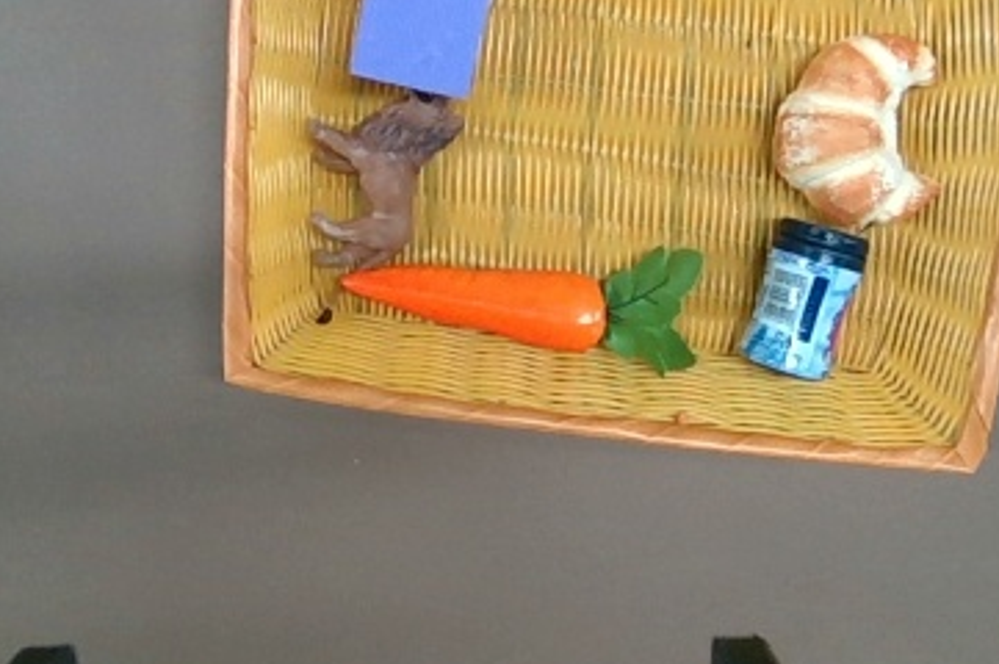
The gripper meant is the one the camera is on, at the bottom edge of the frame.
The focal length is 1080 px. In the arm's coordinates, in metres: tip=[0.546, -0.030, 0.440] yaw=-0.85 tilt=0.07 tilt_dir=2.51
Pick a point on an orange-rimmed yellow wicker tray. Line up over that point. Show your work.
Orange-rimmed yellow wicker tray: pixel (272, 125)
Where the gripper would land: (495, 275)
Offset right in the picture ≈ -0.112 m
Offset up in the picture ≈ 0.082 m
Picture right, in the arm's axes = (cos(yaw), sin(yaw)) = (cos(-0.85), sin(-0.85)) = (0.660, -0.751)
Picture up, in the arm's axes = (-sin(yaw), cos(yaw)) = (0.751, 0.660)
Move = offset right · picture right + offset up · picture up = -0.112 · (0.660, -0.751) + 0.082 · (0.751, 0.660) = (-0.012, 0.138) m
Goal = tip + move = (0.546, -0.030) + (-0.012, 0.138) = (0.534, 0.108) m
Length of the move = √((-0.012)² + 0.138²) = 0.139 m
Lined up to begin with (within 0.02 m)? 0.139 ≥ 0.02, so no
